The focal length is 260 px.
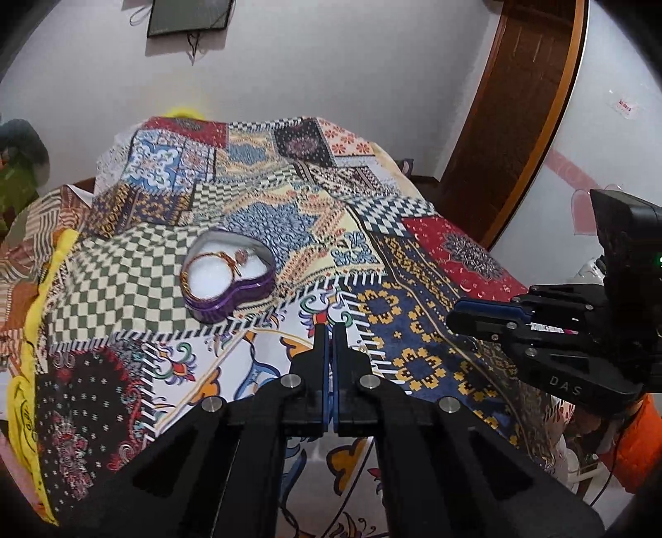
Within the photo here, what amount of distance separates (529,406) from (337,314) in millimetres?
180

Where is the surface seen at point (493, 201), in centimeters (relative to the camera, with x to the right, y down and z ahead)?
(121.5, -49.0, 159.3)

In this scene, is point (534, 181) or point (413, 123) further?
point (413, 123)

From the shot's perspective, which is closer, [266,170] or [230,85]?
[266,170]

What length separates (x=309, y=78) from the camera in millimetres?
1121

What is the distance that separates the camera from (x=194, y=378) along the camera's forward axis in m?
0.175

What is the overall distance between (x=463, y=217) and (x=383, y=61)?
1.360 metres

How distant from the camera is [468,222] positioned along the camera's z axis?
1.842 m

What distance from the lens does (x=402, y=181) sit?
622 millimetres

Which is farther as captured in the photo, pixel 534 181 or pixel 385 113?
pixel 385 113

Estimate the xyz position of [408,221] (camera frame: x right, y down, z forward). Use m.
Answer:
(0.120, -0.071, 0.384)

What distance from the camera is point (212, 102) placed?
1.002 meters

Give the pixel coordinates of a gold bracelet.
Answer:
[207,265]

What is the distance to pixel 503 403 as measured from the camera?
0.134 meters

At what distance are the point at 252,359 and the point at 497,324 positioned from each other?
0.611 ft

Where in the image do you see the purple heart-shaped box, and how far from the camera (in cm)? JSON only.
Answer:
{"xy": [233, 288], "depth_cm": 21.9}

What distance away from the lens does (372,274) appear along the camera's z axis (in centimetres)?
25.9

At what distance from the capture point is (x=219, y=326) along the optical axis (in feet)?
0.722

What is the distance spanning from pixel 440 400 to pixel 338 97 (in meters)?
1.609
